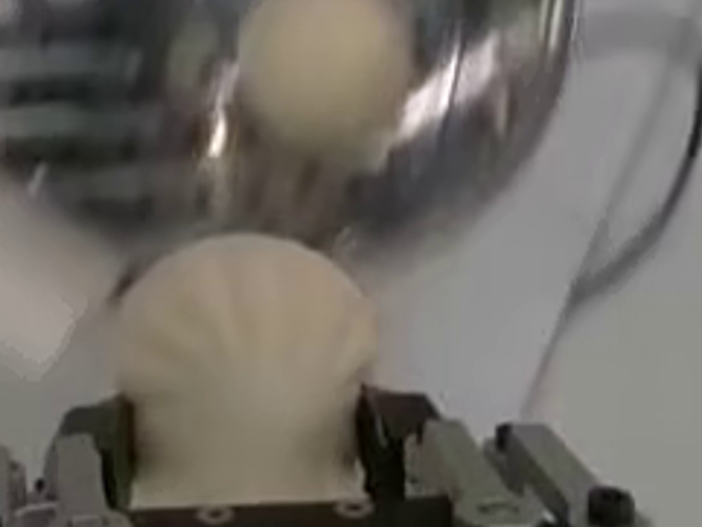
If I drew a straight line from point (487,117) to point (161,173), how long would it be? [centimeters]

approximately 12.9cm

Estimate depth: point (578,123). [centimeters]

approximately 68.0cm

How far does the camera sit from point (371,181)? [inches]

approximately 15.3in

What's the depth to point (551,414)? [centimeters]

approximately 60.8cm

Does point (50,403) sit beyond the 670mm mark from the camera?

no

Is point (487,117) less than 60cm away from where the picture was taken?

yes

